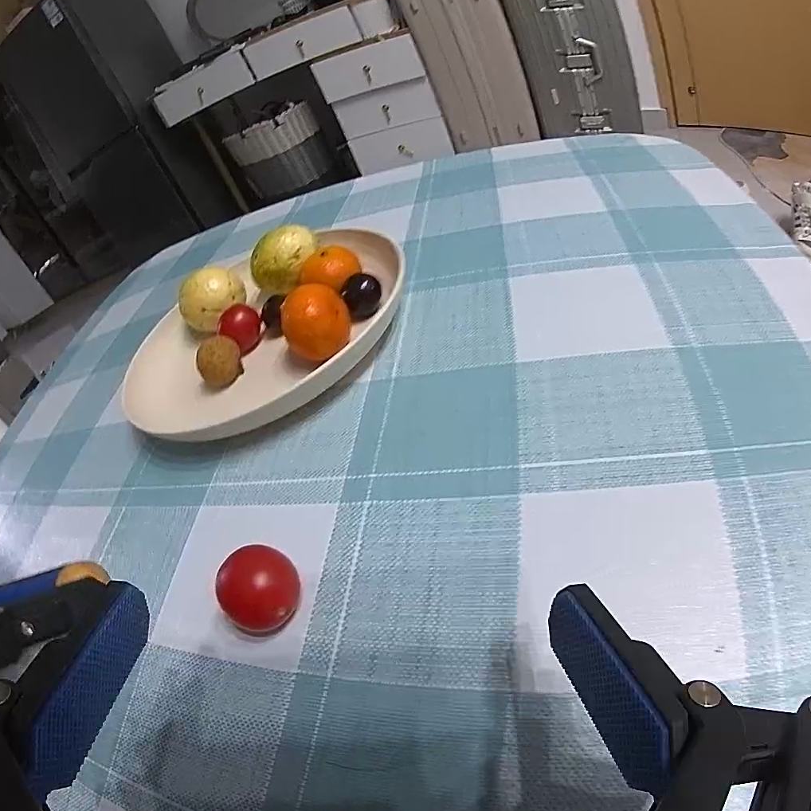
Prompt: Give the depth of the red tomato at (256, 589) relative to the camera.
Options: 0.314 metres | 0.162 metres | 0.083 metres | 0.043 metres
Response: 0.162 metres

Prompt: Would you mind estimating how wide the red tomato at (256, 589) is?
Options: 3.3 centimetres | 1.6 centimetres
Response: 3.3 centimetres

